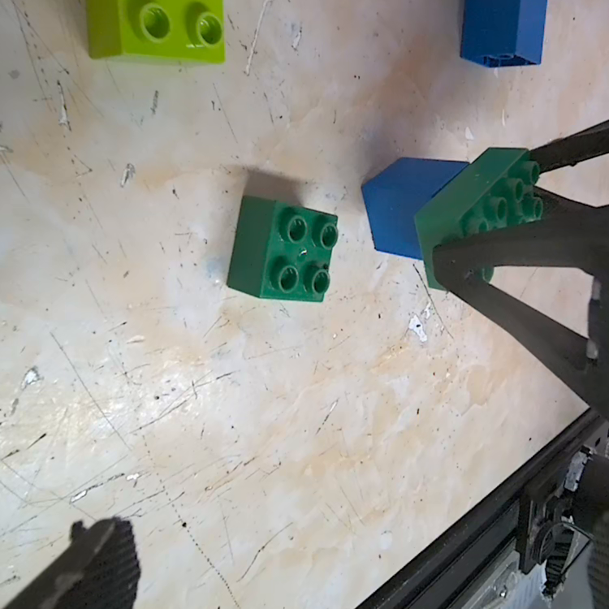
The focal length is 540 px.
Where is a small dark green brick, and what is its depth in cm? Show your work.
Position in the image: (282, 246)
Edges: (234, 243), (330, 261)
Size in the image = √((330 − 234)² + (261 − 243)²) = 98 px
True size ≈ 3.5 cm
Depth = focal length × true size ÷ size in the image = 540 × 3.5 ÷ 98 = 19.3 cm
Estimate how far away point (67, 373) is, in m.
0.156
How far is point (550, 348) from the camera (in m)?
0.184
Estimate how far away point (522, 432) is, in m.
0.422
